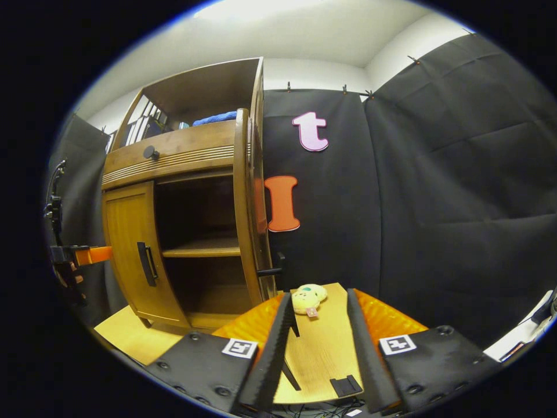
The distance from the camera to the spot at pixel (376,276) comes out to nine hundred sixty millimetres.
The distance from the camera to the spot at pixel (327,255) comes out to one thousand nine millimetres.
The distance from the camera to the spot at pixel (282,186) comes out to one thousand twenty-seven millimetres.
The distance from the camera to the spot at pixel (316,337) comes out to four hundred ninety-nine millimetres.
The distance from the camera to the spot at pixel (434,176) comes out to six hundred eleven millimetres.
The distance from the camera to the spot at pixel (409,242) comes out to seven hundred sixty-four millimetres.
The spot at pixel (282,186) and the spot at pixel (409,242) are seven hundred seventy-one millimetres apart.
